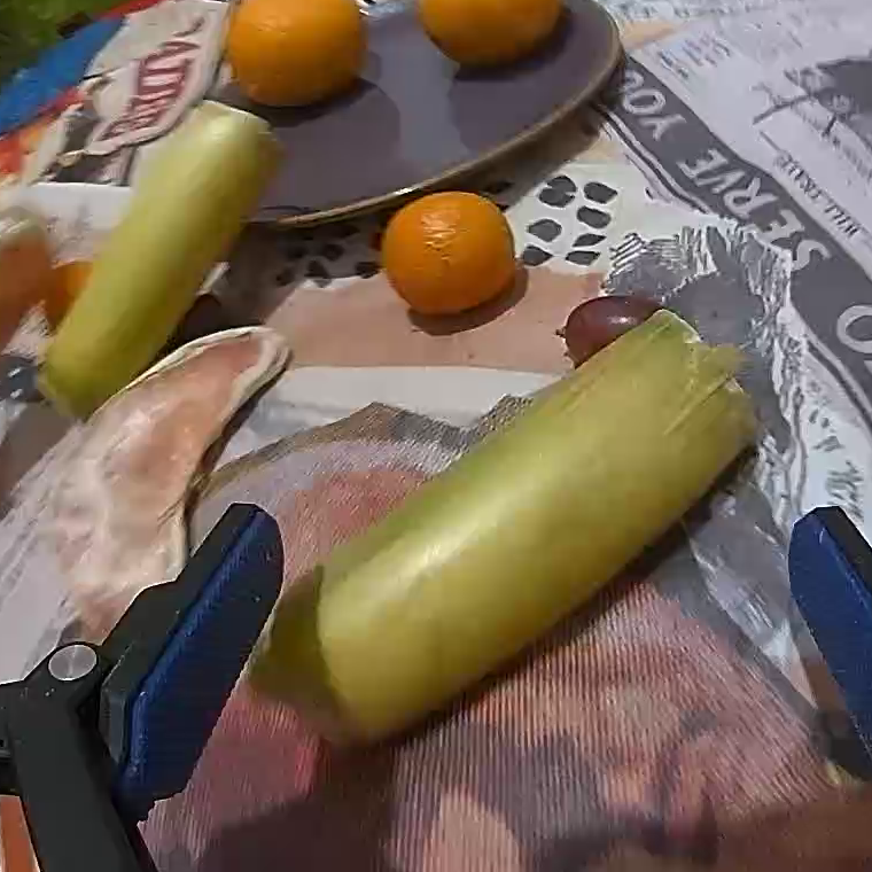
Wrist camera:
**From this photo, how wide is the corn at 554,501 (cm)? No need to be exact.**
3 cm

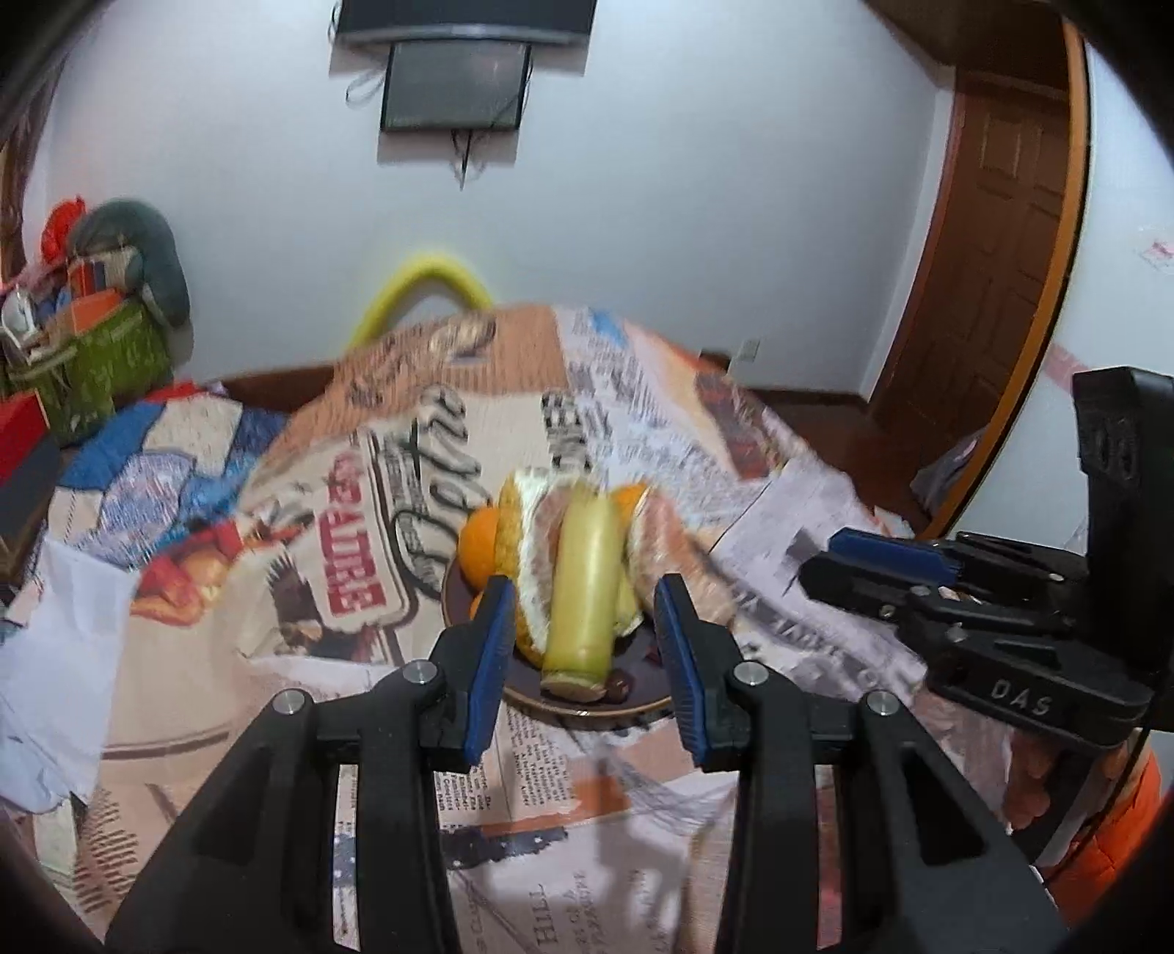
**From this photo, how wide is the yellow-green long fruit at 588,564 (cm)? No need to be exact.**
3 cm

